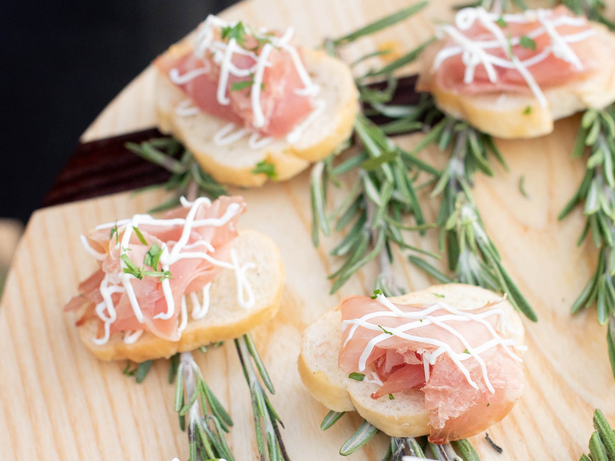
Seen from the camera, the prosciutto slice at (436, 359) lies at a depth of 33.8 cm.
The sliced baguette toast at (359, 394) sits 34.8 cm from the camera.
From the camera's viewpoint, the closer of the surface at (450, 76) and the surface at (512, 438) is the surface at (512, 438).
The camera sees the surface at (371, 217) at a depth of 39.7 cm.
